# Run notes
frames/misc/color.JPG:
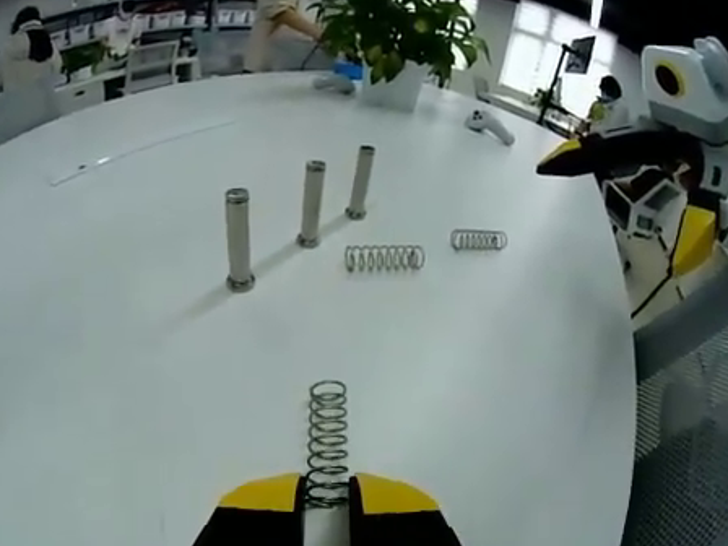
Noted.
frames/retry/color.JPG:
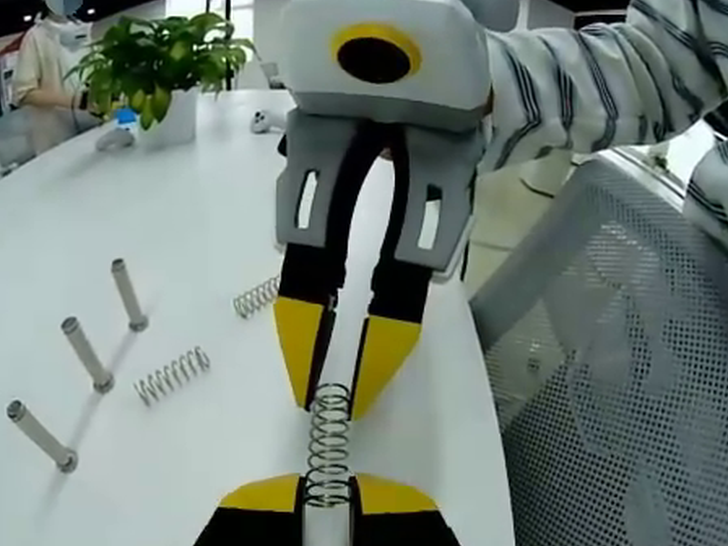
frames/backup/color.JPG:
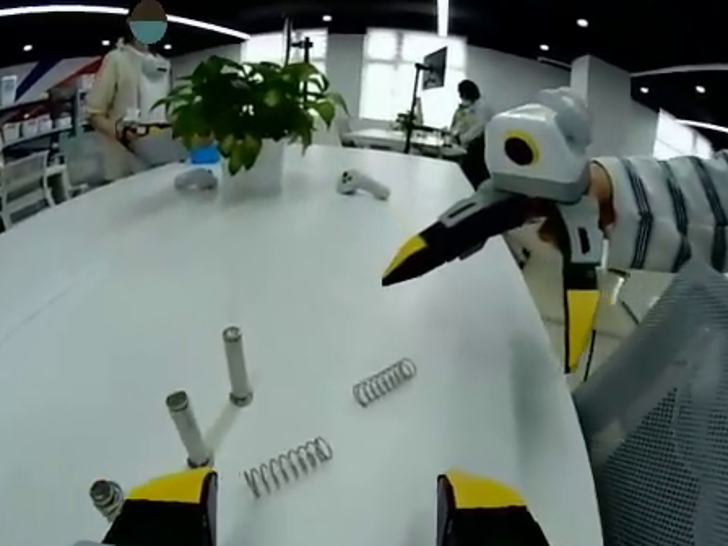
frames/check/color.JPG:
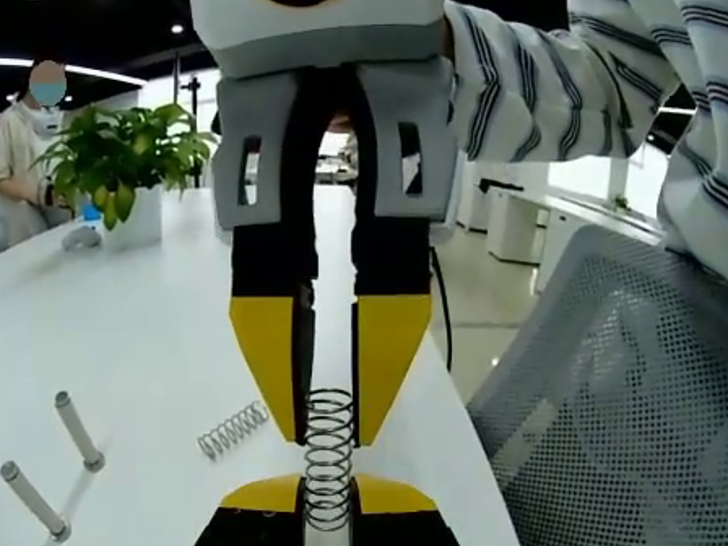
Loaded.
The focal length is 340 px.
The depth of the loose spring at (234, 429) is 19.9 centimetres.
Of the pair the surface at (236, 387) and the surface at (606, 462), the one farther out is the surface at (236, 387).
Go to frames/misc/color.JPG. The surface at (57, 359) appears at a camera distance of 12.2 centimetres.
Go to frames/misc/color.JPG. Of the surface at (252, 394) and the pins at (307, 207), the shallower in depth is the surface at (252, 394).
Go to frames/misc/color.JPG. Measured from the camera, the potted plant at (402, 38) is 60.7 centimetres away.
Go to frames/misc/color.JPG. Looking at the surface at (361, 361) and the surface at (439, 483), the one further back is the surface at (361, 361).
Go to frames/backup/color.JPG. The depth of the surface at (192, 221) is 55.4 centimetres.
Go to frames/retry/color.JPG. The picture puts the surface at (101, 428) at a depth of 14.8 centimetres.
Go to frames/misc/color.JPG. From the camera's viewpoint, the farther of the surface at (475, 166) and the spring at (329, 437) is the surface at (475, 166).
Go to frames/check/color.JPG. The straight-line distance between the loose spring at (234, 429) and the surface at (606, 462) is 24.5 centimetres.
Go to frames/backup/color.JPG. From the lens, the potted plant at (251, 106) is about 59.0 centimetres away.
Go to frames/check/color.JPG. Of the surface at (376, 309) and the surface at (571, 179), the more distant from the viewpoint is the surface at (571, 179).
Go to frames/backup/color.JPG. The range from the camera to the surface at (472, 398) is 24.0 centimetres.
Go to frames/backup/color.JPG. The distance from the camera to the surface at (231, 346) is 19.0 centimetres.
